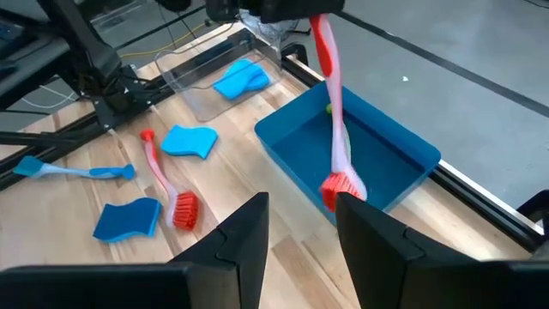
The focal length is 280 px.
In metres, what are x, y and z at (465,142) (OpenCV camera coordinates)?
(0.981, -0.062, 1.463)

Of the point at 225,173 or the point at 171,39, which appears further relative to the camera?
the point at 171,39

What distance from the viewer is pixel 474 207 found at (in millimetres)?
411

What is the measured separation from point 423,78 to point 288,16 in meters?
1.788

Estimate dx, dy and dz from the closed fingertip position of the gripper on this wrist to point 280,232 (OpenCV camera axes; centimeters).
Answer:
(-1.1, 10.6, 33.4)

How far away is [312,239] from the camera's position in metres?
0.427

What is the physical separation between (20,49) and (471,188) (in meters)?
1.186

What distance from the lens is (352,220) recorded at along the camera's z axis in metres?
0.086

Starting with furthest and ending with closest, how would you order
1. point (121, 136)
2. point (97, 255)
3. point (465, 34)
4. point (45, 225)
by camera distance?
1. point (465, 34)
2. point (121, 136)
3. point (45, 225)
4. point (97, 255)

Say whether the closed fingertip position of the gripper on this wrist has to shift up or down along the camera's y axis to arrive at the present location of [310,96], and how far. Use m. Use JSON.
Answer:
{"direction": "up", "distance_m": 0.128}

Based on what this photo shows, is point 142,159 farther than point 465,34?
No

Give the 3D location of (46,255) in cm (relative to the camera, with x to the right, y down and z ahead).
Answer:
(-41.4, 18.0, 48.6)

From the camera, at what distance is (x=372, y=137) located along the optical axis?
1.691ft

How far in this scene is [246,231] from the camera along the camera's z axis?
0.071 m

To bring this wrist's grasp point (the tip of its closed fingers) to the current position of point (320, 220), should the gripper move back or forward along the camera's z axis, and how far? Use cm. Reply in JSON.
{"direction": "forward", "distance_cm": 33.4}

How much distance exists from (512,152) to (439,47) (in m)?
0.919

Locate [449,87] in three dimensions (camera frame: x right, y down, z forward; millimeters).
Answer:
(1049, -412, 1706)

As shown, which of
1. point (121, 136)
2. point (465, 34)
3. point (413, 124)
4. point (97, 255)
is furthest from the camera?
point (465, 34)

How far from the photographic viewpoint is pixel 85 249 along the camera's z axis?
1.577 ft

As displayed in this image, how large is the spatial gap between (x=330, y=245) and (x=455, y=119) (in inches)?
59.03

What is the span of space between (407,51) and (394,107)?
57.0cm

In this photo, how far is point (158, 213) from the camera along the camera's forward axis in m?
0.492

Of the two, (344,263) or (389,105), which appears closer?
(344,263)

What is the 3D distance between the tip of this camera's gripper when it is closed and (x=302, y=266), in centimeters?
33.3

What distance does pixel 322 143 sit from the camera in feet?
1.741

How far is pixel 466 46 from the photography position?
6.196 ft

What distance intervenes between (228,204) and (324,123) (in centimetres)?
24.4
